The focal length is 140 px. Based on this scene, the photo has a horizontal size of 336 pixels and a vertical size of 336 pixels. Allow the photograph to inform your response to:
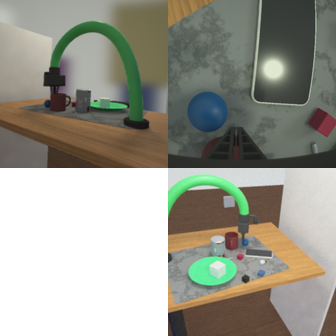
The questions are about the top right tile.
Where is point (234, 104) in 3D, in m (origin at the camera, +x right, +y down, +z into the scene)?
(-0.021, 0.025, 0.167)

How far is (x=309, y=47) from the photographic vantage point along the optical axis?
0.160 meters

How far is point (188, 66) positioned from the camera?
15.4cm

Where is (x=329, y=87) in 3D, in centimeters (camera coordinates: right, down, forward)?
(10.8, 0.4, 18.1)

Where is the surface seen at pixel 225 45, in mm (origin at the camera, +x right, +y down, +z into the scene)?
(-29, -43, 156)

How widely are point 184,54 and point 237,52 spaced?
0.062 metres

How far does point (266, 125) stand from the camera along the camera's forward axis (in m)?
0.176

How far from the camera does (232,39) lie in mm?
156

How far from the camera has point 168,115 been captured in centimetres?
15.9

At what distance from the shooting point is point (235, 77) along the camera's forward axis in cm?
16.2

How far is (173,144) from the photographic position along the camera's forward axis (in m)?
0.165

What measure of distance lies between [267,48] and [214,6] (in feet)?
0.261

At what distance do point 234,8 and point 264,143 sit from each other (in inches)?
6.83

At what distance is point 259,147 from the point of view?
0.180 metres

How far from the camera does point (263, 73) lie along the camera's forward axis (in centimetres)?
15.8
